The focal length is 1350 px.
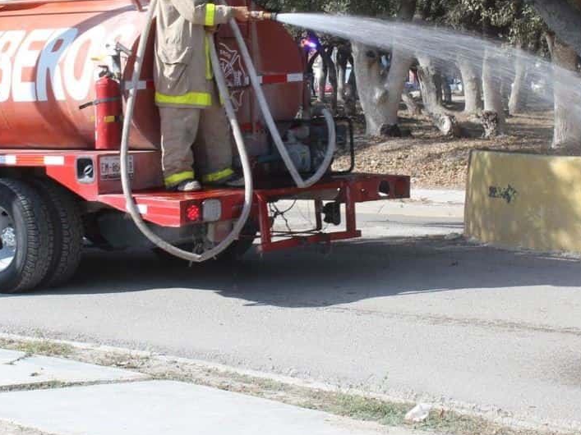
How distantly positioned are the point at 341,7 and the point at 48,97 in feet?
37.3

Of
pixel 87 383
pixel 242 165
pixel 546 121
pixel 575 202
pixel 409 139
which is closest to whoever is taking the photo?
pixel 87 383

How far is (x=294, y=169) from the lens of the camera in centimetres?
1025

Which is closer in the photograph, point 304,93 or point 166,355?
point 166,355

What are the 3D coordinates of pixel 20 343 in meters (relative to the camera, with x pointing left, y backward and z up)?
(1.65, -8.26, -0.77)

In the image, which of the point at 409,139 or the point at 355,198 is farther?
the point at 409,139

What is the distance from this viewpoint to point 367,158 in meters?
23.6

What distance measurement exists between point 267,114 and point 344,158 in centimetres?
1190

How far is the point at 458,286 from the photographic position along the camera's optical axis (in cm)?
1054

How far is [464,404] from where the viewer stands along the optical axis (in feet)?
22.6

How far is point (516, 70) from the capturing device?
28.2 m

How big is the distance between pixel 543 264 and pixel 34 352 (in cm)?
509

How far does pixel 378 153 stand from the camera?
2423cm

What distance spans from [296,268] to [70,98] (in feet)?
9.07

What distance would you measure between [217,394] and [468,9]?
100 feet

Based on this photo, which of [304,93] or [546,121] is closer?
[304,93]

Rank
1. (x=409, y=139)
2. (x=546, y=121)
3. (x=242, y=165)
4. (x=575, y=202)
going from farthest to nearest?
1. (x=546, y=121)
2. (x=409, y=139)
3. (x=575, y=202)
4. (x=242, y=165)

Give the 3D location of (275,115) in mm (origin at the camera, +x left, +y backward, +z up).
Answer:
(116, -10627, 806)

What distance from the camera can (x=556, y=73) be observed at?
14.5m

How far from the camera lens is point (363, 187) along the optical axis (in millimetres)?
10640

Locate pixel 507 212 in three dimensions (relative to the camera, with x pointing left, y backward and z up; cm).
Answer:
(-202, -1266, 5)

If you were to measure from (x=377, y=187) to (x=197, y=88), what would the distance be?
75.2 inches

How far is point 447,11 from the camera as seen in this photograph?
4098cm
